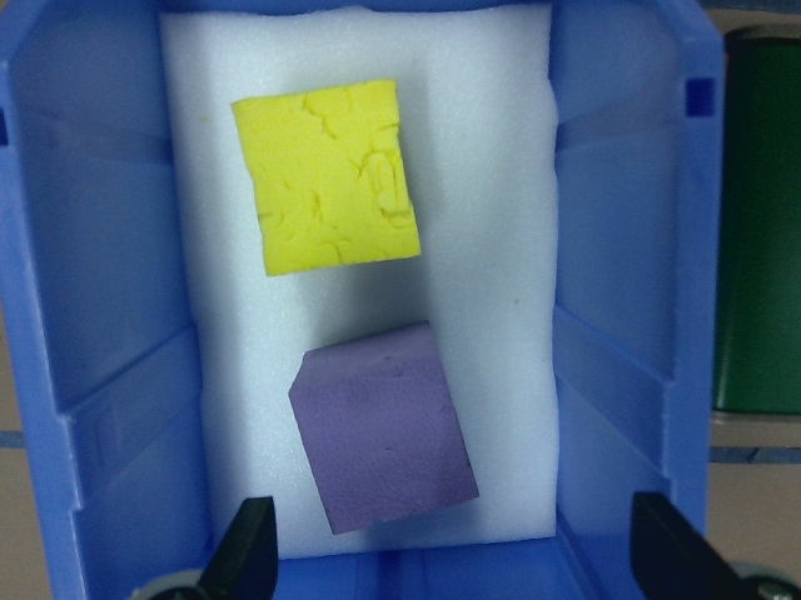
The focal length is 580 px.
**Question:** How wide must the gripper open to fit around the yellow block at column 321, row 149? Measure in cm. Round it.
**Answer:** 5 cm

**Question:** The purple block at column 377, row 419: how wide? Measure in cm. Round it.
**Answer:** 6 cm

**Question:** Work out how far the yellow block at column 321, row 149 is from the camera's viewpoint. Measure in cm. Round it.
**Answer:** 20 cm

